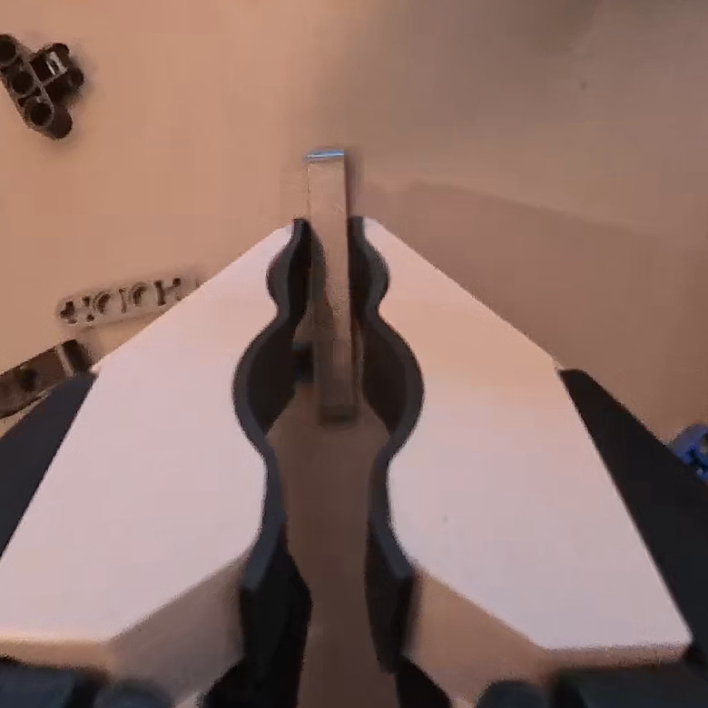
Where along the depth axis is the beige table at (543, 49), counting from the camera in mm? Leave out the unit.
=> 149
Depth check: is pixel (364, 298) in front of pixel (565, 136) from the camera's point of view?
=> yes
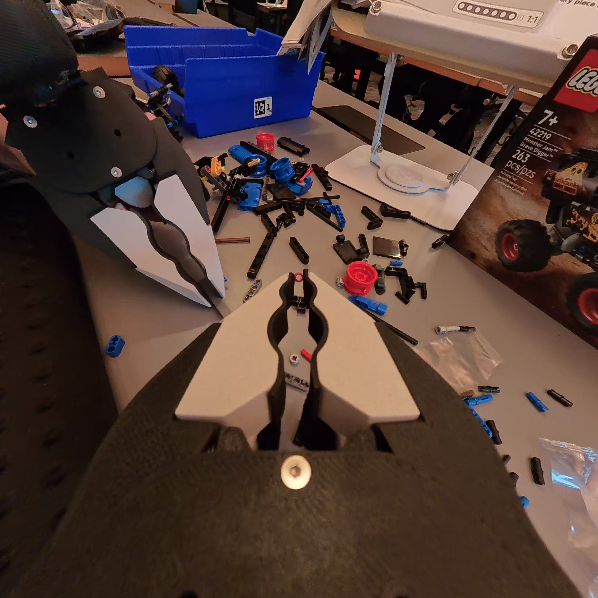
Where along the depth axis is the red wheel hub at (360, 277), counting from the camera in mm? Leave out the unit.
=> 255
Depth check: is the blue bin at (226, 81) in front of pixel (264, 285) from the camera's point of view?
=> no
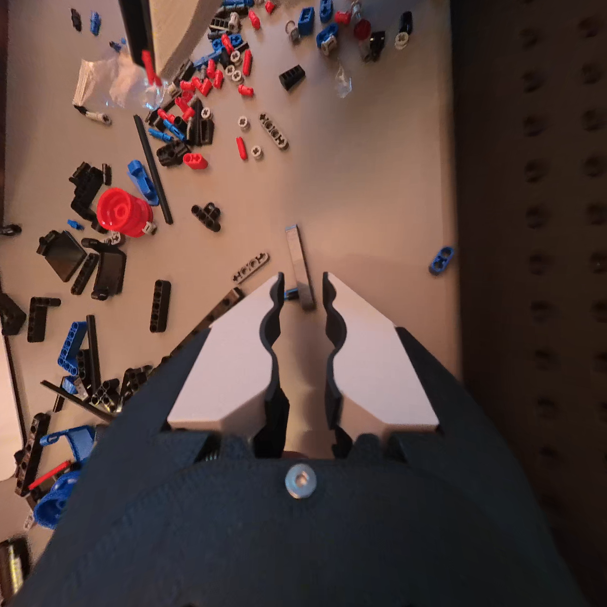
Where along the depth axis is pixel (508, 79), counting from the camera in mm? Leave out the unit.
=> 125
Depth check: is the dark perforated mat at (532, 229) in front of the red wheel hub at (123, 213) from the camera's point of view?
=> yes
